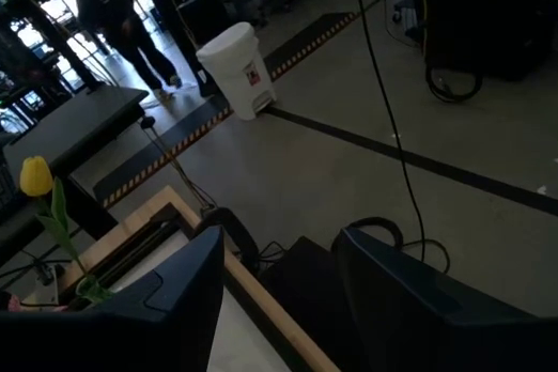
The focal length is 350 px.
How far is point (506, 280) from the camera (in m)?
1.14
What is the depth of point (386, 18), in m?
2.96
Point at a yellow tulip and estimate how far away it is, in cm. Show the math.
Location: (36, 181)
Endpoints: (36, 156), (36, 196)
Span in the image = 196 - 156 = 40 px
Real span ≈ 4.7 cm
Depth = focal length × real span / span in the image = 350 × 4.7 / 40 = 41.1 cm
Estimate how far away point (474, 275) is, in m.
1.20
